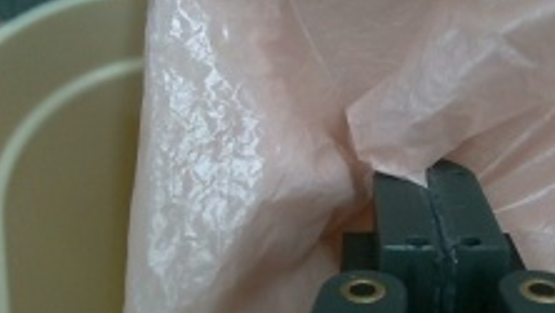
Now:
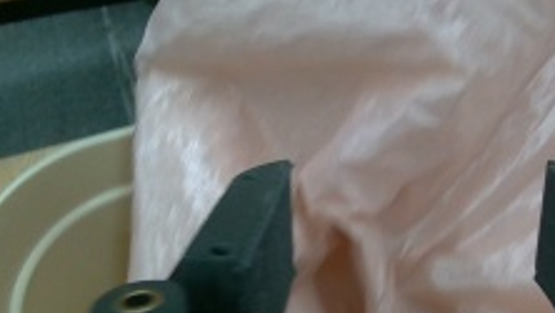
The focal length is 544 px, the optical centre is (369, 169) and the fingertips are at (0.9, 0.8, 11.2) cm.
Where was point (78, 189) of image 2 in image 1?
[76, 55]
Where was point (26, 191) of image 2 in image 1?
[9, 50]
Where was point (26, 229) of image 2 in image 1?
[10, 93]
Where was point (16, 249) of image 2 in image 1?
out of view
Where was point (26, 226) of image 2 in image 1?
[10, 90]
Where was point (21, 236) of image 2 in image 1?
[5, 108]
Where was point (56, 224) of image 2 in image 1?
[48, 98]
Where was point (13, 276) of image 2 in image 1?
out of view
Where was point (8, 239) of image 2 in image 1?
out of view
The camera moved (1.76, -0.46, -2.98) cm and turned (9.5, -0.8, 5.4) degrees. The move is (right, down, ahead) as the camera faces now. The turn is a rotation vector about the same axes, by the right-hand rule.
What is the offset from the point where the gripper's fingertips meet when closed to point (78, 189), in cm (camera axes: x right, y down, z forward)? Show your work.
Same point in image 1: (76, 55)
Lens distortion: small
Without the rotation = (76, 55) rotated by (-9.5, 0.8, -5.4) degrees = (85, 174)
Shift in y = 174 - 189 = -15 px
Pixels from centre = 174 - 169 = 5 px
Depth = (focal length * move down - pixels from centre * move ahead) / shift = (544 * (-0.46) - 5 * (-2.98)) / (-15) = (-250.24 - (-14.9)) / (-15) = -235.34 / (-15) = 15.7 cm
Right of the camera = (x - centre x) * depth / focal length = (78 - 369) * 15.7 / 544 = -8.4 cm
Down from the camera = (y - centre y) * depth / focal length = (189 - 169) * 15.7 / 544 = 0.6 cm
Offset = (right, down, depth) - fingertips = (-8.4, 0.6, 15.7) - (0.9, 0.8, 11.2) = (-9.3, -0.2, 4.5) cm
Would the fingertips close on that exact spot? no
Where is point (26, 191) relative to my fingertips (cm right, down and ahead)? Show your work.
Same point in image 1: (9, 50)
Lens distortion: small
Without the rotation = (9, 50) rotated by (-9.5, 0.8, -5.4) degrees = (21, 175)
Shift in y = 175 - 191 = -16 px
Pixels from centre = 175 - 169 = 6 px
Depth = (focal length * move down - pixels from centre * move ahead) / shift = (544 * (-0.46) - 6 * (-2.98)) / (-16) = (-250.24 - (-17.88)) / (-16) = -232.36 / (-16) = 14.5 cm
Right of the camera = (x - centre x) * depth / focal length = (26 - 369) * 14.5 / 544 = -9.1 cm
Down from the camera = (y - centre y) * depth / focal length = (191 - 169) * 14.5 / 544 = 0.6 cm
Offset = (right, down, depth) - fingertips = (-9.1, 0.6, 14.5) - (0.9, 0.8, 11.2) = (-10.0, -0.2, 3.3) cm
Would the fingertips close on that exact spot? no
